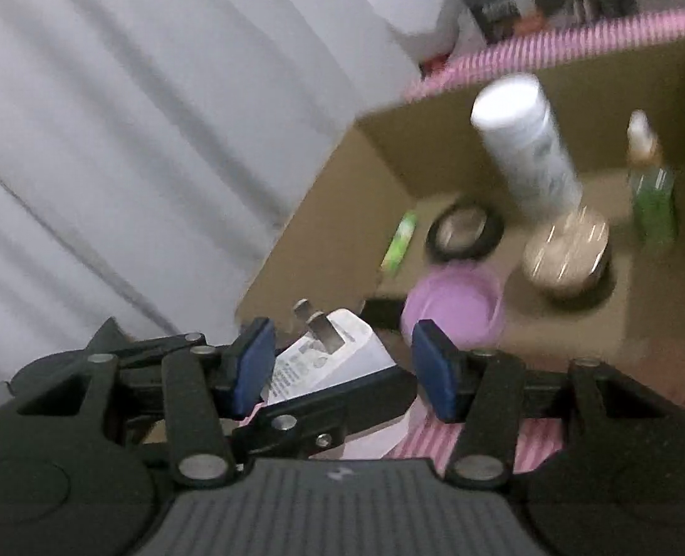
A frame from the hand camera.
Operator: Can you tell if the spot at pixel (63, 172) is closer to the camera than the spot at pixel (509, 180)? (yes/no)
Robot: no
Operator: Nearer to camera: the spot at pixel (481, 239), or the spot at pixel (118, 259)?
Robot: the spot at pixel (481, 239)
Operator: What's nearer the camera in this picture, the spot at pixel (249, 265) or the spot at pixel (163, 252)?
Robot: the spot at pixel (163, 252)
Operator: From where this photo was taken, how far away is the spot at pixel (241, 218)?
Robot: 135.3 centimetres
Operator: In three-dimensional space, how far apart are the spot at pixel (249, 265) and the spot at pixel (241, 218)?
Robot: 14.0 centimetres
Operator: Give me the direct distance from the spot at pixel (509, 180) to the spot at pixel (118, 259).
Robot: 104.1 centimetres
Operator: Judging from the image, how far is the spot at pixel (63, 172) from the spot at pixel (163, 252)?
Robot: 34.3 centimetres
